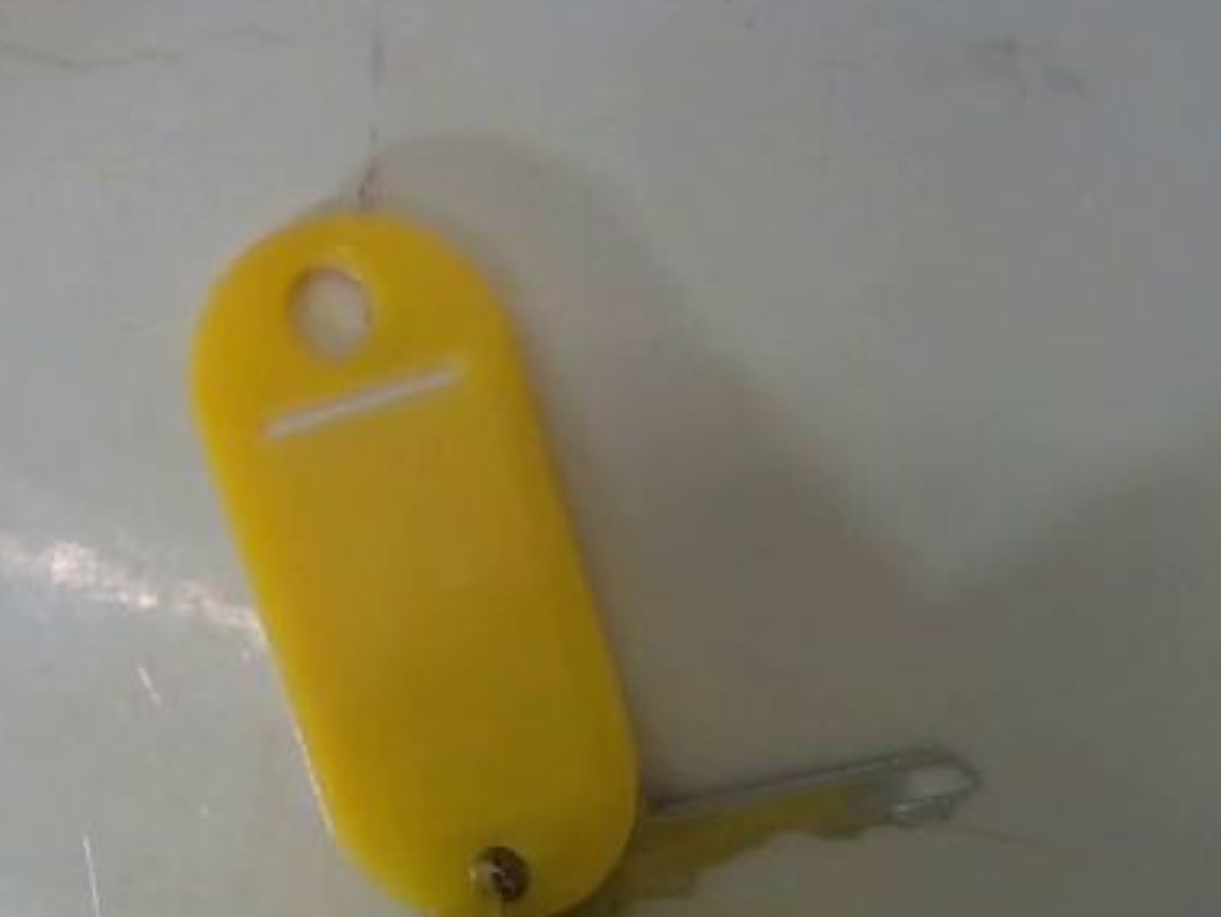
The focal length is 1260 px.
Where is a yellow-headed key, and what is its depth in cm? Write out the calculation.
Location: (378, 452)
Edges: (262, 619), (567, 525)
Span in the image = sqrt((567 - 262)**2 + (619 - 525)**2) = 319 px
True span ~ 2.2 cm
Distance = focal length * true span / span in the image = 1260 * 2.2 / 319 = 8.7 cm
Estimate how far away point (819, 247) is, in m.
0.07
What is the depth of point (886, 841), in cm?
8.6
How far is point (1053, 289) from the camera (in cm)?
7.3
